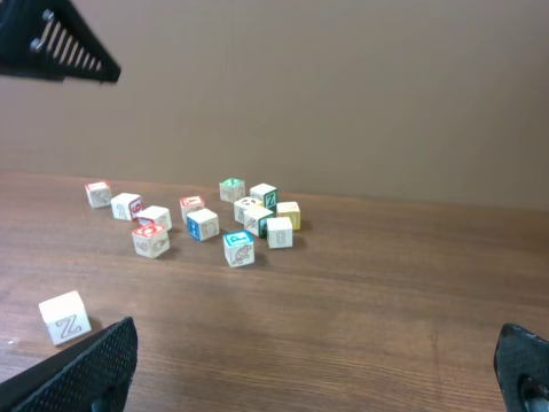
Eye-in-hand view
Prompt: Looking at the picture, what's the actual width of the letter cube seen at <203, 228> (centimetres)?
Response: About 4.2 cm.

